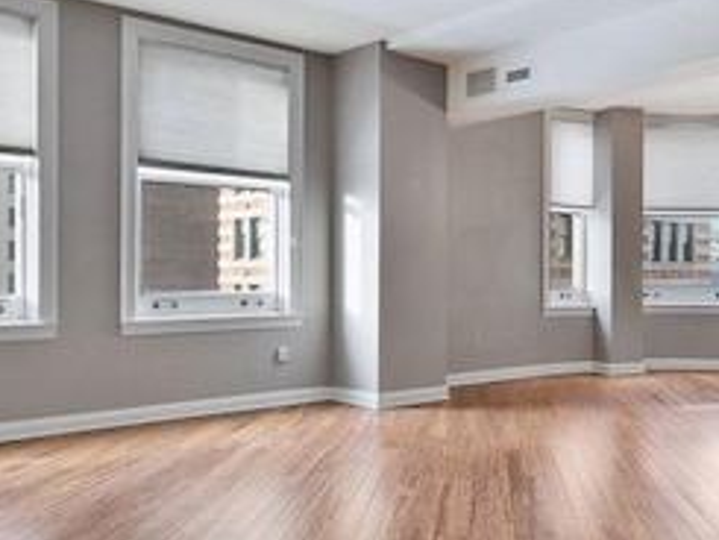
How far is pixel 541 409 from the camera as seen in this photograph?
6.79 metres

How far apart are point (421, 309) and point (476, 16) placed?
2.50 m

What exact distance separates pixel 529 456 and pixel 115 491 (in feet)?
7.80

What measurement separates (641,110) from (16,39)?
21.0 feet

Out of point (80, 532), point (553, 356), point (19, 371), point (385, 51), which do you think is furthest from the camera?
point (553, 356)

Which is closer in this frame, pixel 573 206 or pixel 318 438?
pixel 318 438

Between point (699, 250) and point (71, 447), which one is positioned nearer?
point (71, 447)

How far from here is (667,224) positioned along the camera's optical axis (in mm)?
9414

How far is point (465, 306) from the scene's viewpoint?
27.4 ft

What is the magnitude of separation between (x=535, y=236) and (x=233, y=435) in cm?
441

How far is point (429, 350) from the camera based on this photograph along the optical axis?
23.6ft

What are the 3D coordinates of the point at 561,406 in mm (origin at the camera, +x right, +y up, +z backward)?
(1759, -1171, -6934)

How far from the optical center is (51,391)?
228 inches

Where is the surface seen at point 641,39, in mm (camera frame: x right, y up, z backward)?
(1943, 1571, -5494)

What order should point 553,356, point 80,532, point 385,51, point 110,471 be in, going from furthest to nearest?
point 553,356, point 385,51, point 110,471, point 80,532

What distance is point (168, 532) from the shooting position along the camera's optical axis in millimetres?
3635

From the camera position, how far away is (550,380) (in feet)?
28.5

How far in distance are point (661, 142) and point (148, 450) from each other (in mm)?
6806

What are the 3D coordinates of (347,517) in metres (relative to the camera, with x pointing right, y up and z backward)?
(-0.03, -1.13, -3.78)

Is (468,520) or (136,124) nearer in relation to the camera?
(468,520)

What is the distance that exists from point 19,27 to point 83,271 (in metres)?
1.65

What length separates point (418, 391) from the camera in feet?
23.3

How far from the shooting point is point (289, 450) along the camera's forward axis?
5.28 metres
